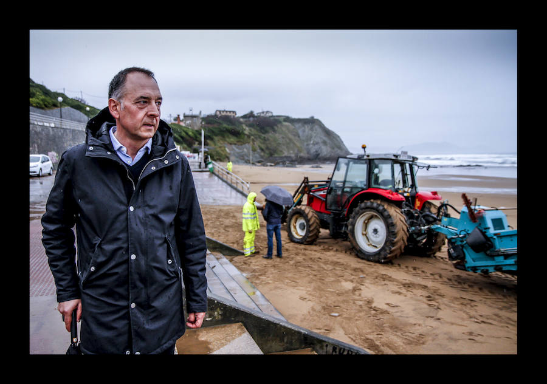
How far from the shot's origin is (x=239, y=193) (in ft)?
59.7

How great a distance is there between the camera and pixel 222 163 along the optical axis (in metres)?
51.2

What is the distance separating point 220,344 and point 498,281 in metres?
5.33

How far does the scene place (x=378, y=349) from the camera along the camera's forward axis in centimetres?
396

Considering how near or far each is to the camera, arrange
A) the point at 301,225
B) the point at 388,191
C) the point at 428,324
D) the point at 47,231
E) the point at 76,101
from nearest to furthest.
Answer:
1. the point at 47,231
2. the point at 428,324
3. the point at 388,191
4. the point at 301,225
5. the point at 76,101

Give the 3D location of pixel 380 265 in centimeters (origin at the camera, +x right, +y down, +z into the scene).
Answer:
(209, 145, 719)

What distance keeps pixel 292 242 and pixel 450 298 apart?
4247 mm

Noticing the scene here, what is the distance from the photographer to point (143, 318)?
1793mm

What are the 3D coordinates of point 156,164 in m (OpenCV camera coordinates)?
(-0.58, -0.14, 1.82)

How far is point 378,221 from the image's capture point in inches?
294

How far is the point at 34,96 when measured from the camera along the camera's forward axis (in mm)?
37094

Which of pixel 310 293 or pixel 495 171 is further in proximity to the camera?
pixel 495 171

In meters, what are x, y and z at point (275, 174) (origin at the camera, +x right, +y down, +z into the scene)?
(0.21, -1.76, 35.94)

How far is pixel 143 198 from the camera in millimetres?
1785

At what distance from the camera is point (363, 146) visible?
837cm

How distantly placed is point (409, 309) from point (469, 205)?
1.85 meters

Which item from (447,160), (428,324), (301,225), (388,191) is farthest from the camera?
(447,160)

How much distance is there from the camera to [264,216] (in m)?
7.66

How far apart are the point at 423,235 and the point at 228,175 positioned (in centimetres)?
1580

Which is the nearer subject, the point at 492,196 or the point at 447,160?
the point at 492,196

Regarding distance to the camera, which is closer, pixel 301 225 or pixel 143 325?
pixel 143 325

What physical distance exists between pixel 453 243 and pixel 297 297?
272cm

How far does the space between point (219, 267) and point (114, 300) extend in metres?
4.23
